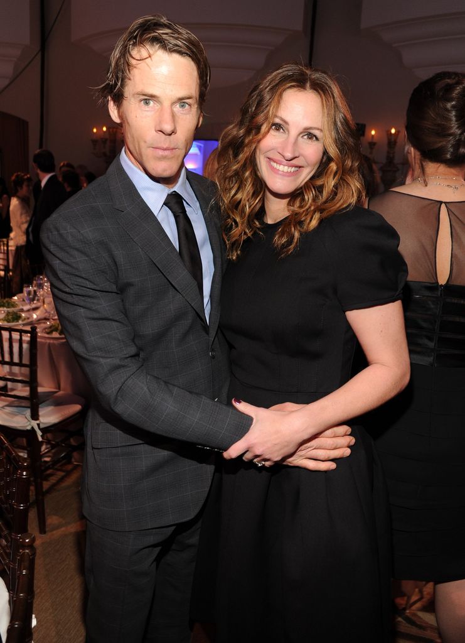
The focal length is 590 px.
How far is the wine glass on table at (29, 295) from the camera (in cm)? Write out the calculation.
Opposite edges: (29, 284), (29, 304)
Real size ≈ 14.1 cm
Apparent size = 304 − 284 = 20 px
Distance = focal length × real size / apparent size = 590 × 14.1 / 20 = 415.9 cm
